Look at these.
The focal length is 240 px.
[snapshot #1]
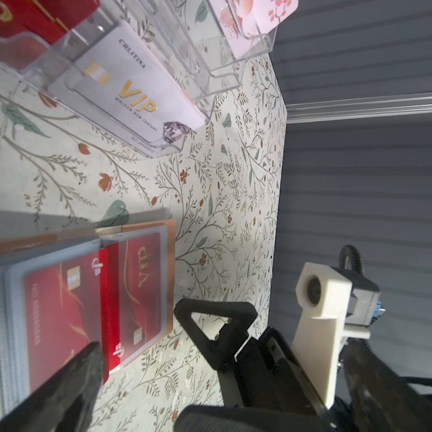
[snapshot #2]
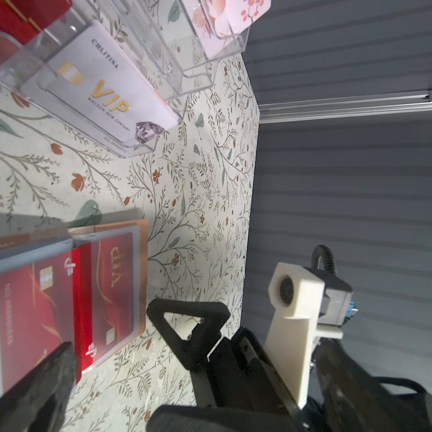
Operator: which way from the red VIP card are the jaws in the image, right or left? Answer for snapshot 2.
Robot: Right
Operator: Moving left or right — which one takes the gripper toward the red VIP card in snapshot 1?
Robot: Left
